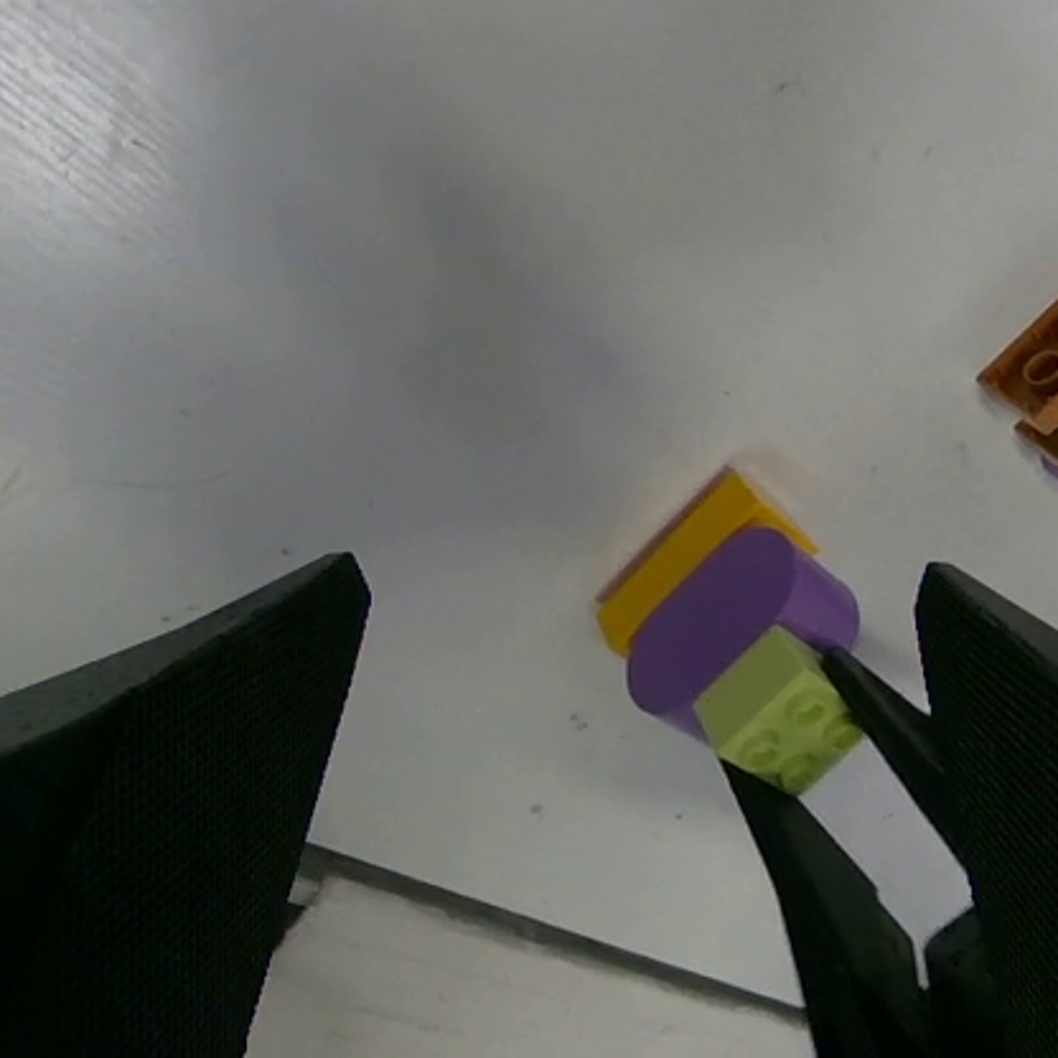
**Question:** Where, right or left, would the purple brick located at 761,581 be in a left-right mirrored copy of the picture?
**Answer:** left

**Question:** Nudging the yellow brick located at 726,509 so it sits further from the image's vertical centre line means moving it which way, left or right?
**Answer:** right

